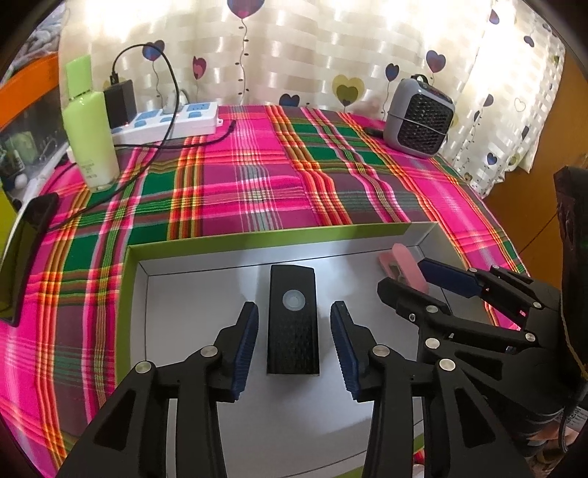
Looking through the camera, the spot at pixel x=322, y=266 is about one hundred sixty-six millimetres away.
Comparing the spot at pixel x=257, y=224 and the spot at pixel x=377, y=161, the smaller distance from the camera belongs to the spot at pixel x=257, y=224.
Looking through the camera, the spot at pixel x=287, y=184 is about two hundred sixteen millimetres away.
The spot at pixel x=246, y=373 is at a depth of eighty-one millimetres.
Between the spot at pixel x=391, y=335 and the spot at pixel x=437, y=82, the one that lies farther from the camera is the spot at pixel x=437, y=82.
